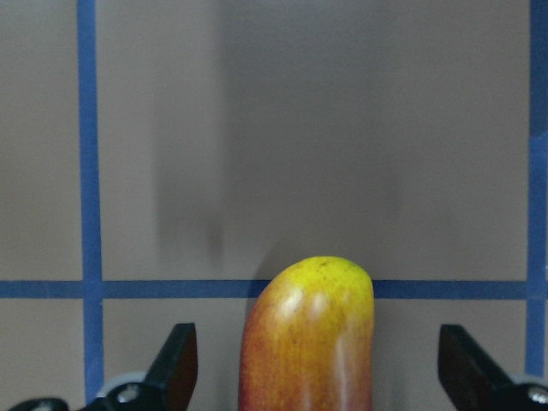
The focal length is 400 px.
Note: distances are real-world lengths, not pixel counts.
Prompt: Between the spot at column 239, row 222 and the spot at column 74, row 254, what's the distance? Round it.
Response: 9 cm

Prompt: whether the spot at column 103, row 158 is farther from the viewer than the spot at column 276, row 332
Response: yes

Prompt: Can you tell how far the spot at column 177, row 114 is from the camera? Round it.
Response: 21 cm

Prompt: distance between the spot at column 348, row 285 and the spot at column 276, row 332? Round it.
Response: 4 cm

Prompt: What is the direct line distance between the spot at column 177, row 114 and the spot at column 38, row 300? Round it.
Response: 13 cm

